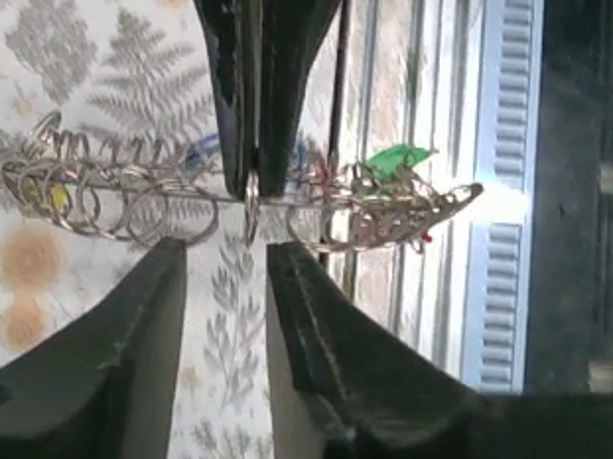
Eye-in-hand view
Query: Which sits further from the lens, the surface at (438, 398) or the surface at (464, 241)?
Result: The surface at (464, 241).
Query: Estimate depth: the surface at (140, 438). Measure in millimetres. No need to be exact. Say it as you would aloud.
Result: Ninety-four millimetres.
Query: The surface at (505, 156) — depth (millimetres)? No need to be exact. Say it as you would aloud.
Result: Five hundred seven millimetres.
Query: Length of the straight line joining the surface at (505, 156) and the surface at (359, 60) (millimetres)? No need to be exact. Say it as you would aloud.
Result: One hundred thirteen millimetres.
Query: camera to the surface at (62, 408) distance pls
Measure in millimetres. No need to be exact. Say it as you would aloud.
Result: Sixty-eight millimetres.
